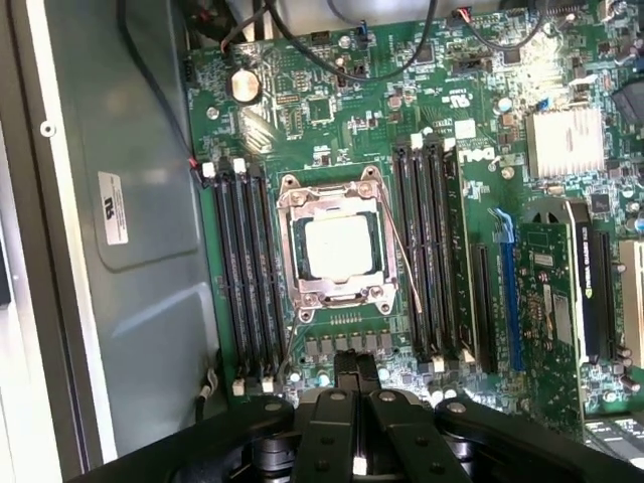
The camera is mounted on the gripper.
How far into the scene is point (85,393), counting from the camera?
0.126 meters
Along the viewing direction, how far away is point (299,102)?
0.268 meters
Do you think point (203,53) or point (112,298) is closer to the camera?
Point (112,298)
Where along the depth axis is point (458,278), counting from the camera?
0.262 meters
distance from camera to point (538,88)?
0.263 meters
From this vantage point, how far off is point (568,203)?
0.203 meters
